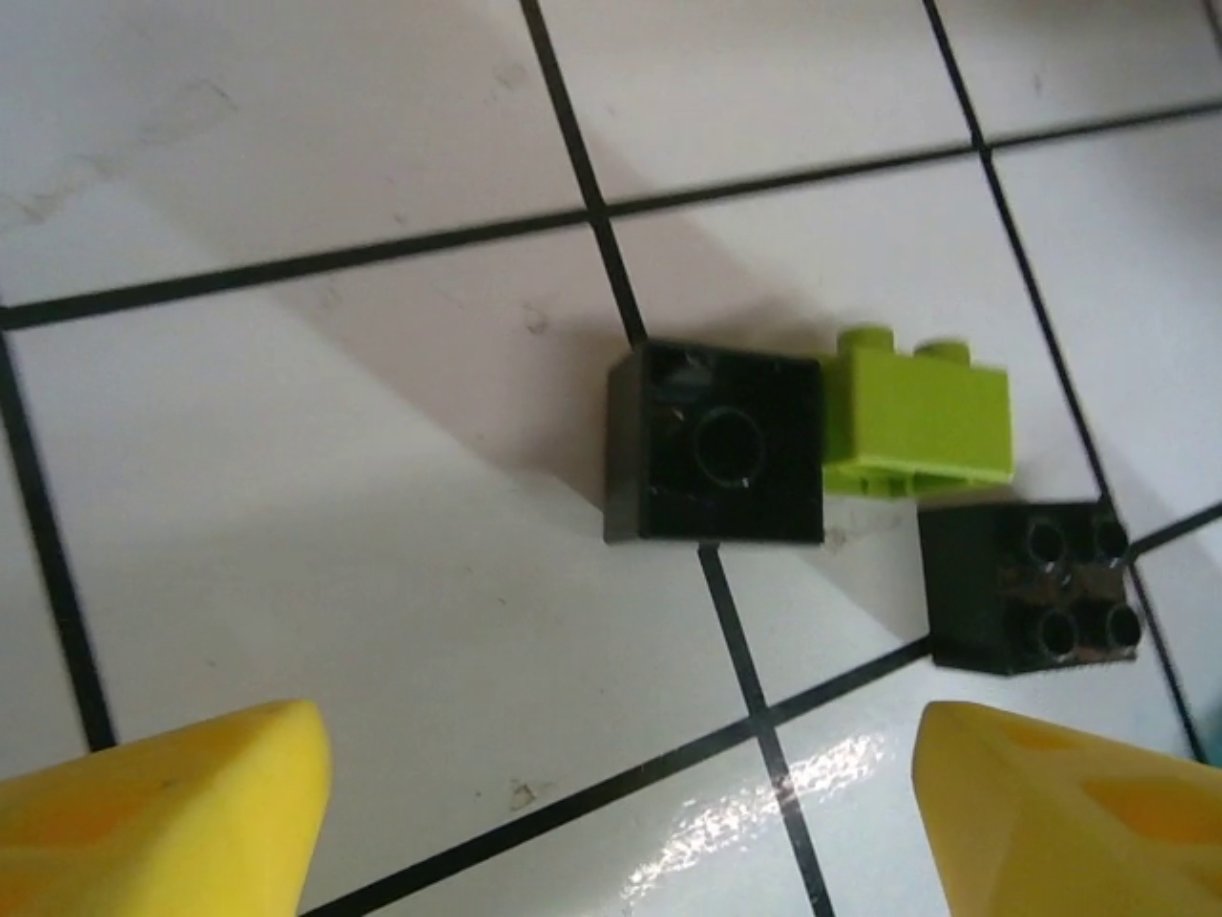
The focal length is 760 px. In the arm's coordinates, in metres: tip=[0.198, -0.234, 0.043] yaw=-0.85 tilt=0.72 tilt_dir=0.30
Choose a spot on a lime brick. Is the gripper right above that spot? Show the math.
Lime brick: at (917, 413)
Going straight down, the gripper lands at: (546, 702)
Error right in the image ~ 0.052 m
Error up in the image ~ 0.046 m
Image right, in the arm's axes = (cos(yaw), sin(yaw)) = (cos(-0.85), sin(-0.85)) = (0.660, -0.751)
Image up, in the arm's axes = (-sin(yaw), cos(yaw)) = (0.751, 0.660)
Move = error right * image right + error up * image up = 0.052 * (0.660, -0.751) + 0.046 * (0.751, 0.660) = (0.069, -0.009) m
Goal = tip + move = (0.198, -0.234) + (0.069, -0.009) = (0.267, -0.243) m
Length of the move = sqrt(0.069**2 + (-0.009)**2) = 0.070 m
Lined up (within 0.02 m)? 0.070 >= 0.02, so no
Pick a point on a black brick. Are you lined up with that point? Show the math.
Black brick: at (716, 446)
Going straight down, the gripper lands at: (546, 702)
Error right in the image ~ 0.021 m
Error up in the image ~ 0.041 m
Image right, in the arm's axes = (cos(yaw), sin(yaw)) = (cos(-0.85), sin(-0.85)) = (0.660, -0.751)
Image up, in the arm's axes = (-sin(yaw), cos(yaw)) = (0.751, 0.660)
Move = error right * image right + error up * image up = 0.021 * (0.660, -0.751) + 0.041 * (0.751, 0.660) = (0.045, 0.011) m
Goal = tip + move = (0.198, -0.234) + (0.045, 0.011) = (0.243, -0.223) m
Length of the move = sqrt(0.045**2 + 0.011**2) = 0.046 m
Lined up (within 0.02 m)? 0.046 >= 0.02, so no
